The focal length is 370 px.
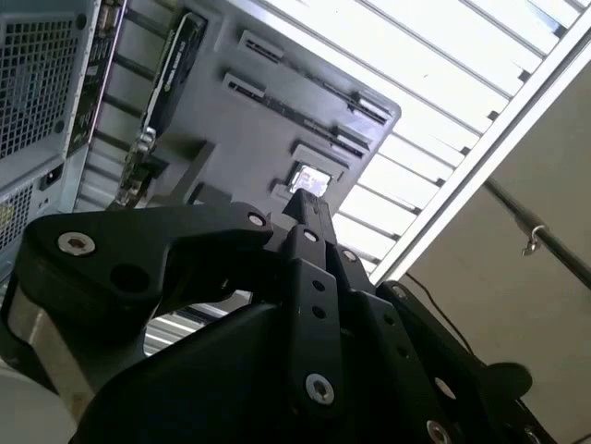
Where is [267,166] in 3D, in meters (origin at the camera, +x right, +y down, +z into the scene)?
(-0.028, -0.055, 0.369)

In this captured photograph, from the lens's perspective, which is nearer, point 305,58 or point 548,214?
point 305,58

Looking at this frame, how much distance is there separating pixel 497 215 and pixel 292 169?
47.80 inches

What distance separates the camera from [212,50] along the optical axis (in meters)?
0.31

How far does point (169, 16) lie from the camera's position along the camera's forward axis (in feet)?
1.01

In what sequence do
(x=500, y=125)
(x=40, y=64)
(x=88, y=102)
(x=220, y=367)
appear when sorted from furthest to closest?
1. (x=500, y=125)
2. (x=88, y=102)
3. (x=40, y=64)
4. (x=220, y=367)

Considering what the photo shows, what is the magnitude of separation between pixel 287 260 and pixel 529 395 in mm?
2367

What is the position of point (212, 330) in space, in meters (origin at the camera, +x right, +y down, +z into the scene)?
(-0.017, 0.022, 0.074)

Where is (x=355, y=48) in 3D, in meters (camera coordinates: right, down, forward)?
(0.054, -0.152, 0.319)

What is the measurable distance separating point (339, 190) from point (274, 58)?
14.2 centimetres

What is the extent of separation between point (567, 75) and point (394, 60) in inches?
6.14

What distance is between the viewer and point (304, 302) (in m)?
0.08

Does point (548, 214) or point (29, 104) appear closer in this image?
point (29, 104)

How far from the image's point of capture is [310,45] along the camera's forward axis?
317mm

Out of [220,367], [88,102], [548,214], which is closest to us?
[220,367]

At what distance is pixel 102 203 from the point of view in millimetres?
402

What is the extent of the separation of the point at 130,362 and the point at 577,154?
58.53 inches

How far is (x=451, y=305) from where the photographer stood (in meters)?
1.57

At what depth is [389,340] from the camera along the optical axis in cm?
8.3

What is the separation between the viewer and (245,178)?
376 millimetres

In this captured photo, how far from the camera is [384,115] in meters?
0.34

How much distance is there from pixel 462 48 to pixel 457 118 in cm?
6.3
